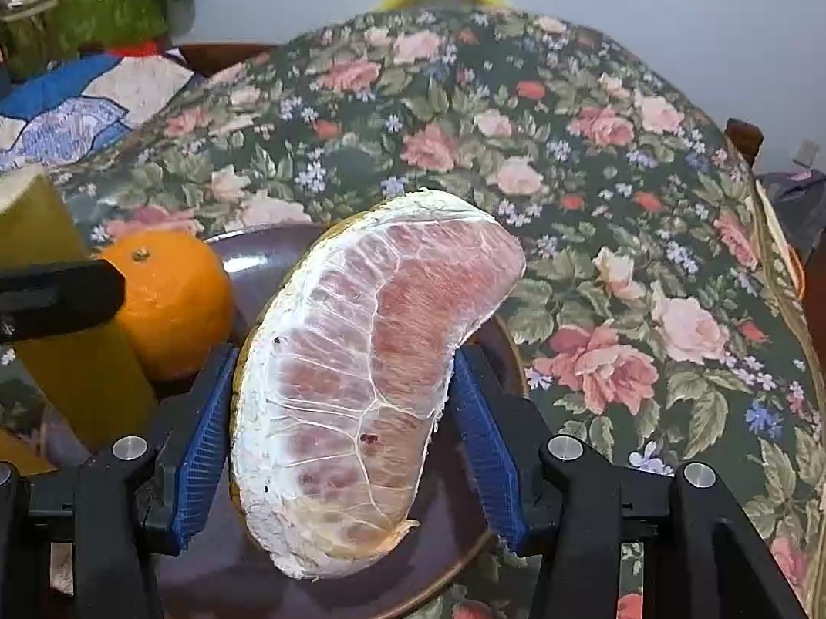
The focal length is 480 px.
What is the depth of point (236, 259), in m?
0.238
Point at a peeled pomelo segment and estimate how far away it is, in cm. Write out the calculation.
Pixel: (349, 357)
Edges: (251, 334), (439, 414)
Apparent size = sqrt((439 - 251)**2 + (414 - 334)**2) = 204 px
Actual size ~ 4.8 cm
Distance = focal length * actual size / apparent size = 480 * 4.8 / 204 = 11.3 cm
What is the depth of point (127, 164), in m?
0.428
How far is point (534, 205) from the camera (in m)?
0.308
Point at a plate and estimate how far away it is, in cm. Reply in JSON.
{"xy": [225, 590], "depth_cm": 12.0}
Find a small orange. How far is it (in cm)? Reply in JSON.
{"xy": [178, 312], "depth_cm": 16.9}
